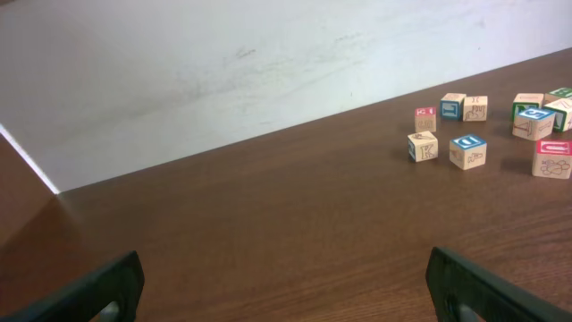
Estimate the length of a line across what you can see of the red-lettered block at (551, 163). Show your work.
True size ≈ 4.1 cm
Endpoints: (551, 177), (553, 140)
Size in pixels = √((553 − 551)² + (177 − 140)²) = 37 px
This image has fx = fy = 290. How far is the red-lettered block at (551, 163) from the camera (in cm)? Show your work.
Depth = focal length × true size / size in pixels = 290 × 4.1 / 37 = 32.1 cm
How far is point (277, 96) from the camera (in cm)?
59.2
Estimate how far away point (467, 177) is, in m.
0.352
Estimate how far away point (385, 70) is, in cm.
58.3
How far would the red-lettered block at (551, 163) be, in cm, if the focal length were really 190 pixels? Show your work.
Depth = focal length × true size / size in pixels = 190 × 4.1 / 37 = 21.1 cm
